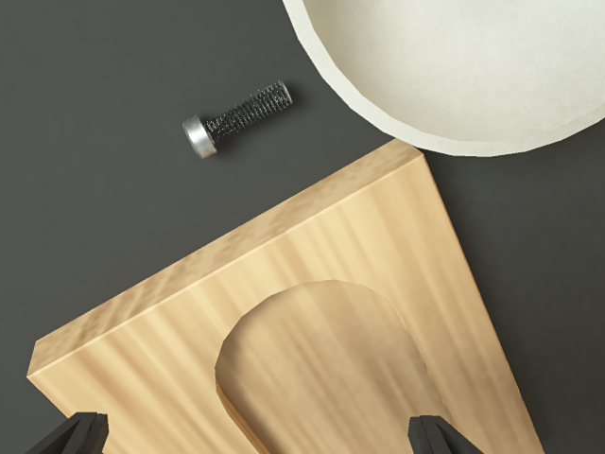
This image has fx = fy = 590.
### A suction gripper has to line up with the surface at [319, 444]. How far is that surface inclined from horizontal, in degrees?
0

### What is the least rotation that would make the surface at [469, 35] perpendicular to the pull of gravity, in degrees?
30

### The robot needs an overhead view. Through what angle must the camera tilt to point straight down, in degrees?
29

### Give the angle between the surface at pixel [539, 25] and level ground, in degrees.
45

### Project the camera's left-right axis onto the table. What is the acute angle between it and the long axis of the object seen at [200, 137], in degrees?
24

